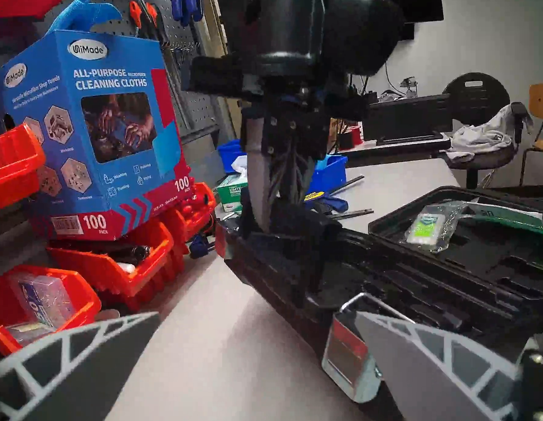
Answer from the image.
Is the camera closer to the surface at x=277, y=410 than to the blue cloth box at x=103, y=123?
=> Yes
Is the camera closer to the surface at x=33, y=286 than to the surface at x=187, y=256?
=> Yes
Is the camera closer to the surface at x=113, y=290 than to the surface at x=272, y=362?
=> No
